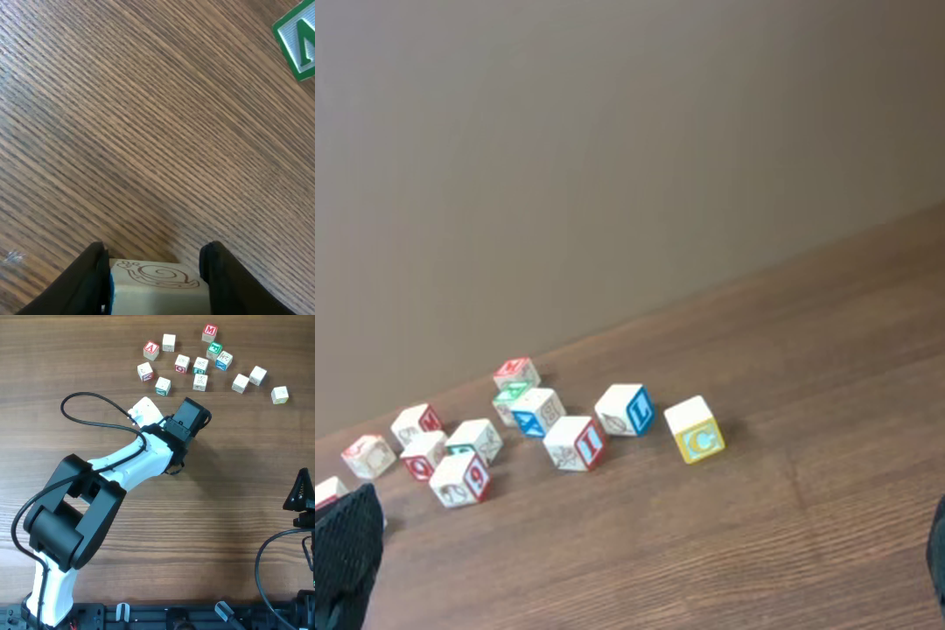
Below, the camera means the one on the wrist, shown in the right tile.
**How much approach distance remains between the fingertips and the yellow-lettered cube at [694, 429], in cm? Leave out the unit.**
24

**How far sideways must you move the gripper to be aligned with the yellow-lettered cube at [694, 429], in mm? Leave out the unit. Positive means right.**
24

